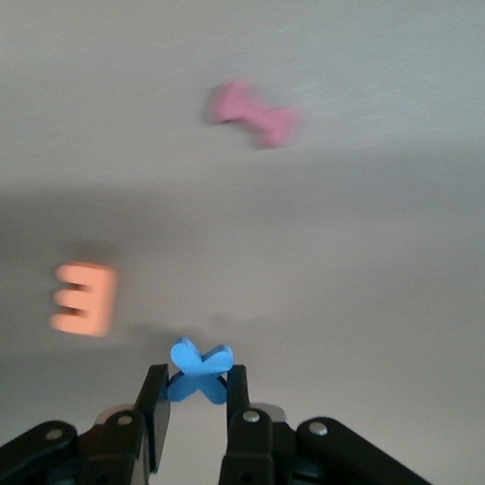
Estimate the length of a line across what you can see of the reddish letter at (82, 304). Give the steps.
Real size ≈ 3.2 cm
Endpoints: (79, 332), (88, 264)
Apparent size = √((88 - 79)² + (332 - 264)²) = 69 px
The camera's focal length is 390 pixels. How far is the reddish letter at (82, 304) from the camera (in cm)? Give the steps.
Distance = focal length · real size / apparent size = 390 · 3.2 / 69 = 18.1 cm
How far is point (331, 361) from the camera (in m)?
0.20
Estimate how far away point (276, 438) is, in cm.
11.3
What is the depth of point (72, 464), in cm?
10.5
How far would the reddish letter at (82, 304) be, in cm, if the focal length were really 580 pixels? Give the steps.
Distance = focal length · real size / apparent size = 580 · 3.2 / 69 = 26.9 cm
